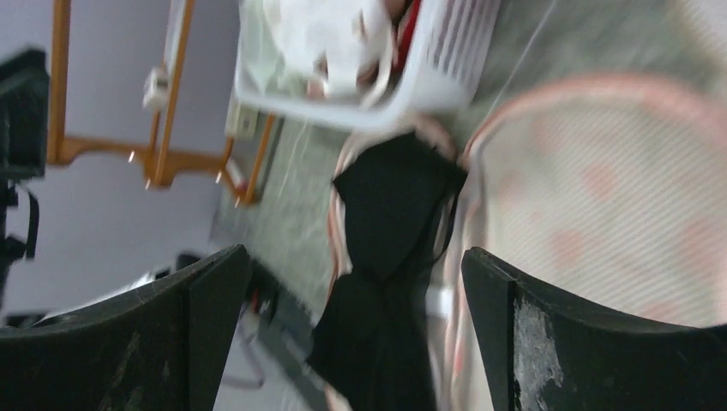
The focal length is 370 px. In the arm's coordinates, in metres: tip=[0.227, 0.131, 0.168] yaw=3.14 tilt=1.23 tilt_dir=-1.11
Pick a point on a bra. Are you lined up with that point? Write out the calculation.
Bra: pixel (389, 258)
Where the gripper would land, going straight down: (554, 251)
Gap right in the picture ≈ -0.122 m
Gap up in the picture ≈ -0.005 m
Picture right, in the arm's axes = (cos(yaw), sin(yaw)) = (cos(3.14), sin(3.14)) = (-1.000, 0.002)
Picture up, in the arm's axes = (-sin(yaw), cos(yaw)) = (-0.002, -1.000)
Move = gap right * picture right + gap up * picture up = -0.122 * (-1.000, 0.002) + (-0.005) * (-0.002, -1.000) = (0.122, 0.005) m
Goal = tip + move = (0.227, 0.131) + (0.122, 0.005) = (0.349, 0.136) m
Distance to move = sqrt(0.122^2 + 0.005^2) = 0.122 m
Lined up (within 0.02 m)? 0.122 >= 0.02, so no
